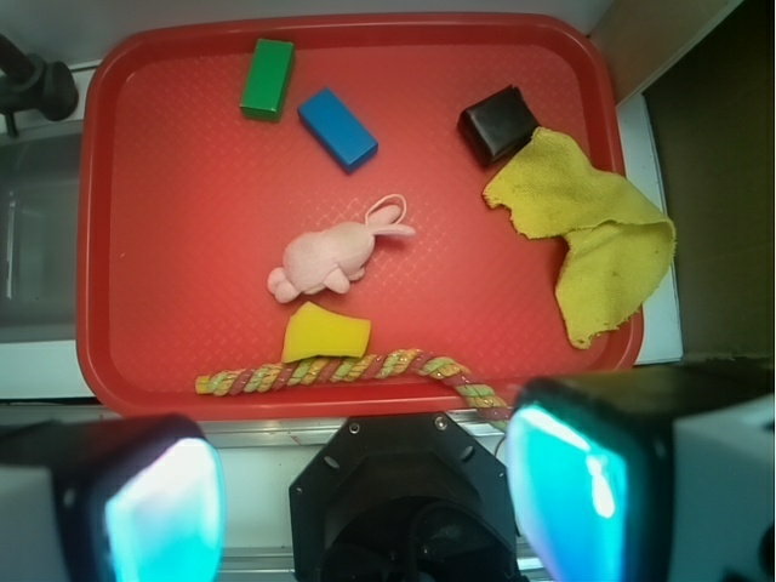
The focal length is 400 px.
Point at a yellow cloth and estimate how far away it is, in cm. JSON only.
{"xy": [594, 232], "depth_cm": 27.9}
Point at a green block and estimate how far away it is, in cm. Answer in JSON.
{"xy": [267, 79], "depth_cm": 28.9}
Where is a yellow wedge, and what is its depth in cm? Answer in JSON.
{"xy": [324, 334], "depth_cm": 26.4}
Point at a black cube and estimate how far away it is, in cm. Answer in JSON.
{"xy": [497, 123], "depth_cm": 28.0}
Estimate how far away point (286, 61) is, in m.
0.291
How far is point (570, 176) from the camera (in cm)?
28.2
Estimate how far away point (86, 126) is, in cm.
28.7
